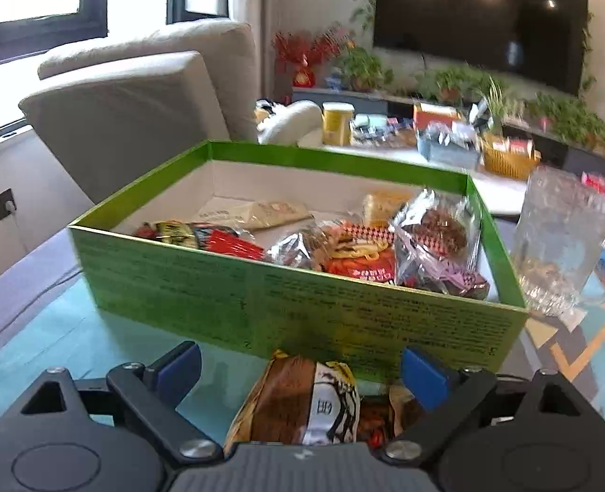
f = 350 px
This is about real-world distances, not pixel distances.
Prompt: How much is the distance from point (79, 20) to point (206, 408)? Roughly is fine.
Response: 156cm

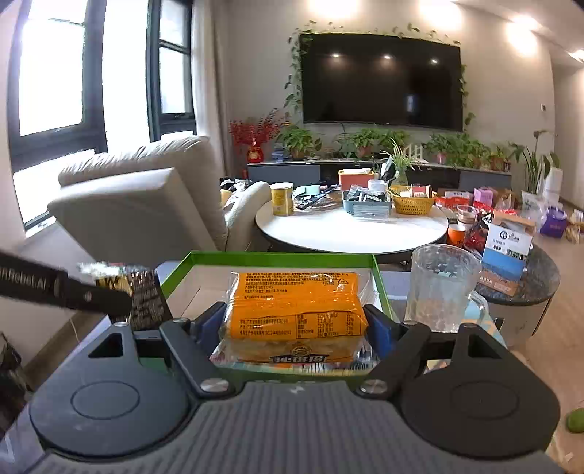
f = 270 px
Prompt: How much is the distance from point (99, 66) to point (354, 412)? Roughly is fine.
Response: 176cm

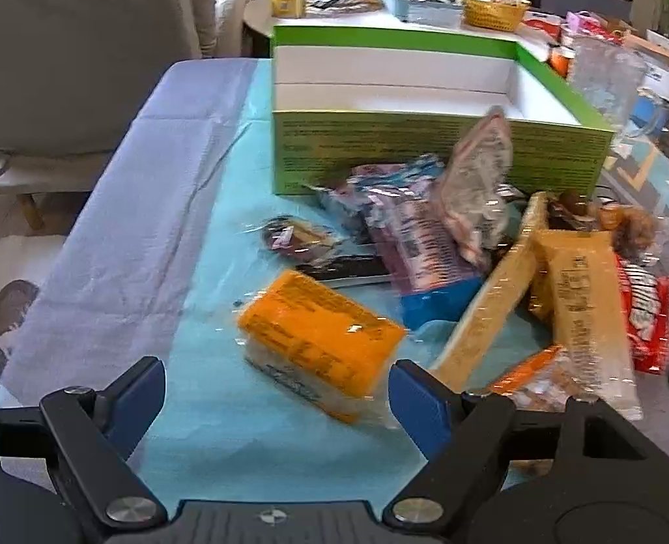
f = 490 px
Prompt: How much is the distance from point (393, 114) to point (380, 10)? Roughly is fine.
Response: 94cm

